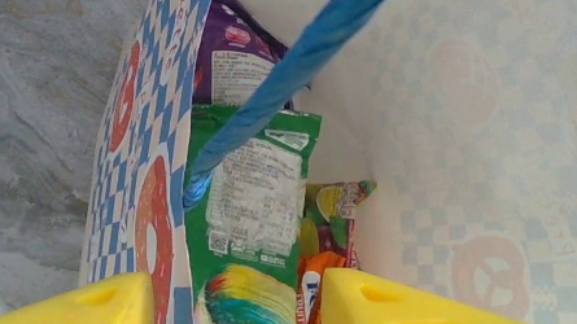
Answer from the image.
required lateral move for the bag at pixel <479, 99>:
right
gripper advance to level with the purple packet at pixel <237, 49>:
10 inches
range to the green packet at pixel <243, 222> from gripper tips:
8 inches
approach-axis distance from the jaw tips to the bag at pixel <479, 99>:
8 inches
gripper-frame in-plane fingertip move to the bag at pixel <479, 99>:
right by 6 inches, down by 2 inches
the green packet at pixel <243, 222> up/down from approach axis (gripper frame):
down by 4 inches
